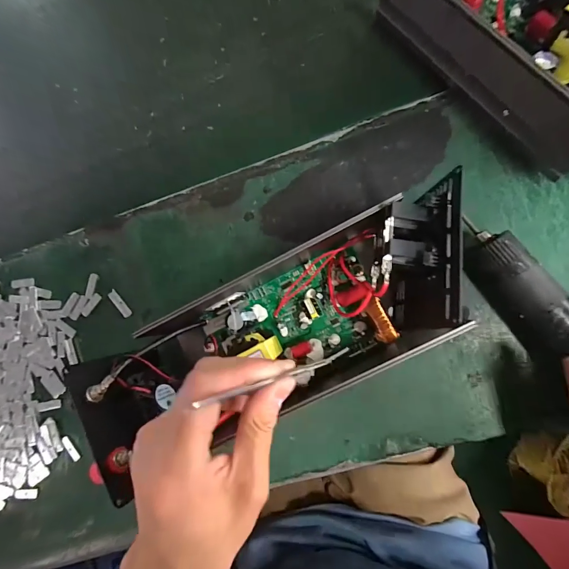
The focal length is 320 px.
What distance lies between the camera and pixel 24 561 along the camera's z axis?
0.299m

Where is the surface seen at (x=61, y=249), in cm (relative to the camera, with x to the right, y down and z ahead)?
(-21.9, -3.4, 31.7)

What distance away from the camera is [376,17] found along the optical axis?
0.299 metres

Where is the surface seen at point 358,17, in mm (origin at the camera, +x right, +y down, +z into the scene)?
(70, -251, 303)

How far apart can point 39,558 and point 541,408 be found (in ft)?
1.487

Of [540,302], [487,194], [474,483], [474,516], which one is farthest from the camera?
[474,483]

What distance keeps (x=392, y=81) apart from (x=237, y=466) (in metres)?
0.332

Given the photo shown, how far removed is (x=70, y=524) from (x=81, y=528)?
0.038 feet

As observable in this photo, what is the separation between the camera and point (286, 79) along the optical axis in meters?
0.315

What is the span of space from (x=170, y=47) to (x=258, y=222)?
8.46 inches

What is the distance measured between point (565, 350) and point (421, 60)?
264mm

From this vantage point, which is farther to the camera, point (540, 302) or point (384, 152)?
point (384, 152)

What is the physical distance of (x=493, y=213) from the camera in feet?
0.879

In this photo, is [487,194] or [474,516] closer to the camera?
[487,194]

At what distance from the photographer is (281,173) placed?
294 millimetres

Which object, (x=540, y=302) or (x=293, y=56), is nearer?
(x=540, y=302)

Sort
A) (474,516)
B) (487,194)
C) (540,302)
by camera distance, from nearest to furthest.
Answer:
(540,302) < (487,194) < (474,516)

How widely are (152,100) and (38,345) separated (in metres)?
0.271

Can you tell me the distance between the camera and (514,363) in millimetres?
258

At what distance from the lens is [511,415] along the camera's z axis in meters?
0.254

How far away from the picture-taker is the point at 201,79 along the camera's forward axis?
0.325 m

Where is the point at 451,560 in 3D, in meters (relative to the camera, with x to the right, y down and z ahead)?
(0.167, 0.276, 0.323)

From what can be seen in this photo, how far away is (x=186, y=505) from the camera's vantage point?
0.470 feet
